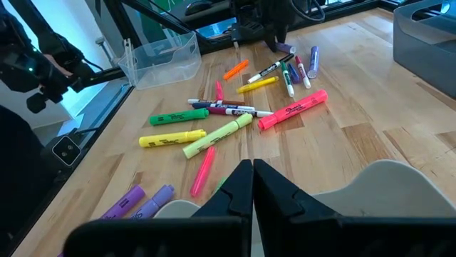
Q: Give the distance from the end effector fingertips to the light green marker at (201, 145).
A: Approx. 0.249 metres
Q: How far to the side of the end effector does the pink marker at (203, 172) lie?
A: 0.050 metres left
Q: What move in the plane at right angles to the fingers makes the tool tip face the purple marker at (149, 208) head-on?
A: 0.111 metres left / 0.131 metres down
